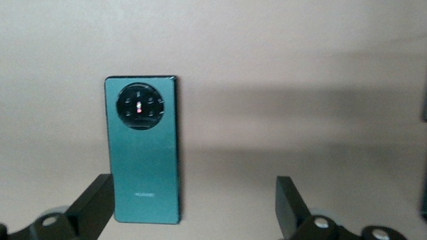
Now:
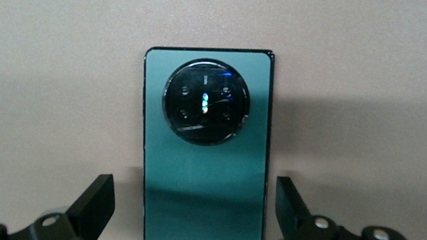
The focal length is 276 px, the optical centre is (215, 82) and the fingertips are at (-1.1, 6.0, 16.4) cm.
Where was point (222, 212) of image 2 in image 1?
[153, 165]
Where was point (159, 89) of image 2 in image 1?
[113, 100]
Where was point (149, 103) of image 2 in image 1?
[109, 109]
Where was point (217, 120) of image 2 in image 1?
[146, 115]
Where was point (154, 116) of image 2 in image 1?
[112, 116]
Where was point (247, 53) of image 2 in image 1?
[161, 78]
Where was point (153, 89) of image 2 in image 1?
[110, 101]
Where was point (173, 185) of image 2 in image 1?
[126, 153]
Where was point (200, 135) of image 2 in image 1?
[137, 125]
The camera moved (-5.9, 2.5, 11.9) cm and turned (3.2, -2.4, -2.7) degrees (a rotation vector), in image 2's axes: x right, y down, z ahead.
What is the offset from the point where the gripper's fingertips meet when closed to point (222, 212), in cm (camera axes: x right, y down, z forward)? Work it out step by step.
In image 1: (153, 165)
Lens distortion: small
With the camera's turn undone = (153, 165) rotated by (-3.2, 2.4, 2.7) degrees = (160, 178)
Disparity in x = 160 − 222 = -62 px
Pixels from centre = 160 − 215 = -55 px
Depth = (focal length × move right − pixels from centre × move ahead) ÷ disparity = (276 × (-5.9) − (-55) × 11.9) ÷ (-62) = (-1628.4 − (-654.5)) ÷ (-62) = -973.9 ÷ (-62) = 15.7 cm
Right of the camera = (x − centre x) × depth ÷ focal length = (222 − 215) × 15.7 ÷ 276 = 0.4 cm
Down from the camera = (y − centre y) × depth ÷ focal length = (212 − 82) × 15.7 ÷ 276 = 7.4 cm
Offset = (right, down, depth) − fingertips = (0.4, 7.4, 15.7) − (-1.1, 6.0, 16.4) = (1.5, 1.4, -0.7) cm
Is that point where the fingertips would close? maybe
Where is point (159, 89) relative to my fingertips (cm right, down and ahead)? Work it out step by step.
In image 1: (113, 100)
Lens distortion: small
With the camera's turn undone = (113, 100) rotated by (-3.2, 2.4, 2.7) degrees = (124, 111)
Disparity in x = 124 − 159 = -35 px
Pixels from centre = 124 − 215 = -91 px
Depth = (focal length × move right − pixels from centre × move ahead) ÷ disparity = (276 × (-5.9) − (-91) × 11.9) ÷ (-35) = (-1628.4 − (-1082.9)) ÷ (-35) = -545.5 ÷ (-35) = 15.6 cm
Right of the camera = (x − centre x) × depth ÷ focal length = (159 − 215) × 15.6 ÷ 276 = -3.2 cm
Down from the camera = (y − centre y) × depth ÷ focal length = (89 − 82) × 15.6 ÷ 276 = 0.4 cm
Offset = (right, down, depth) − fingertips = (-3.2, 0.4, 15.6) − (-1.1, 6.0, 16.4) = (-2.1, -5.6, -0.8) cm
Is that point where the fingertips would close? no
